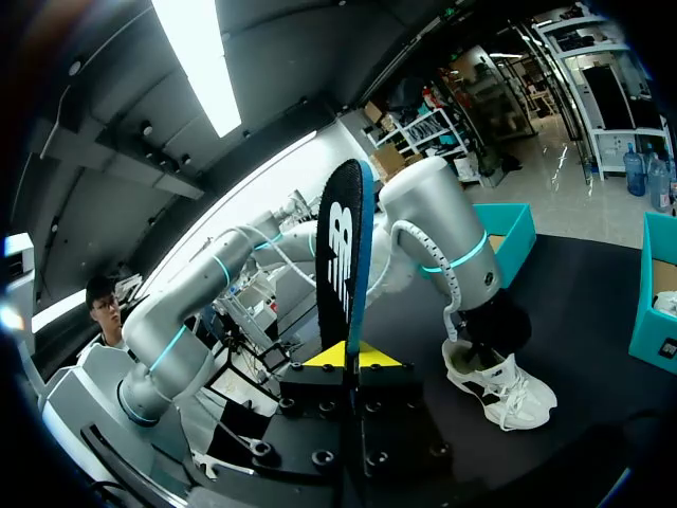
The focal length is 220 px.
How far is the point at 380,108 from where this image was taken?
389.1 centimetres

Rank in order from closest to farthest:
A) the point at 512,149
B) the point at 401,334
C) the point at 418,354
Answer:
1. the point at 418,354
2. the point at 401,334
3. the point at 512,149

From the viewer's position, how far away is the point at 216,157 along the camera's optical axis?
3.691 meters

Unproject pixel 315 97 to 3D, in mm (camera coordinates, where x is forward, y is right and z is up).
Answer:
(4206, -891, 3869)

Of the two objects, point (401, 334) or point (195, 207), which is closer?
point (401, 334)

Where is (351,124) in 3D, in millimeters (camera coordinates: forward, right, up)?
(4547, -36, 3214)

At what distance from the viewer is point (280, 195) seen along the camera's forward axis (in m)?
4.434

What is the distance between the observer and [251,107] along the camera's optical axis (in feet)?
9.802

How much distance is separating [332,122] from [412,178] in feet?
17.426

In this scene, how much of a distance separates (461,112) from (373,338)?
321.9 cm

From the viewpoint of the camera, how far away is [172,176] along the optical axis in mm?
2371

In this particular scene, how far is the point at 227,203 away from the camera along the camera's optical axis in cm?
412.3

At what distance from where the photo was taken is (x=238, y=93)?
2.350 meters

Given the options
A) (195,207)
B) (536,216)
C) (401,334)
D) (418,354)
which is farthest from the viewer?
(195,207)

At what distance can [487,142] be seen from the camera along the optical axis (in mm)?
2624

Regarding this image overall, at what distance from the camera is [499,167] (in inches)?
104.52

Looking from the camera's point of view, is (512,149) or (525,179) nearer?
(525,179)

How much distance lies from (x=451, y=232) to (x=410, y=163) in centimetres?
290.1

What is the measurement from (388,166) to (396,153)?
0.209 metres

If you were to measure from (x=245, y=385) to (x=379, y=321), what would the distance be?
2.858m

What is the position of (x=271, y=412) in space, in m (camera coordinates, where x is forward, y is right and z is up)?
(1.807, -0.851, -1.575)

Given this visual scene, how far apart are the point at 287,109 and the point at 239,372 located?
4.996m

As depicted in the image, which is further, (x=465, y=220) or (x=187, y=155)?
(x=187, y=155)
